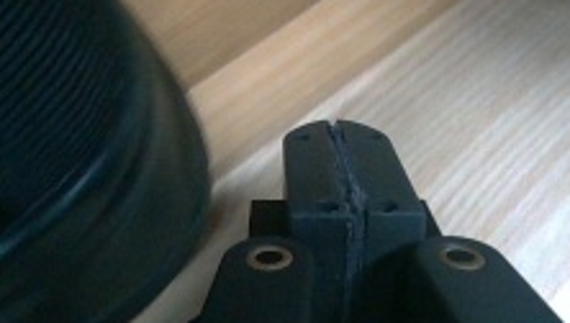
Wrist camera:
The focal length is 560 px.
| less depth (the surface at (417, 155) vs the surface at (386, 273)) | surface at (386, 273) |
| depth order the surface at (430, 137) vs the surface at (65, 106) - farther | surface at (430, 137) |
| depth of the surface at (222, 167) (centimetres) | 13.6 |
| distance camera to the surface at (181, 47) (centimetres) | 15.0 |
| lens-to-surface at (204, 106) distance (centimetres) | 13.6 |
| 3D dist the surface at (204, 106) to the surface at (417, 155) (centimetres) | 5.4 |
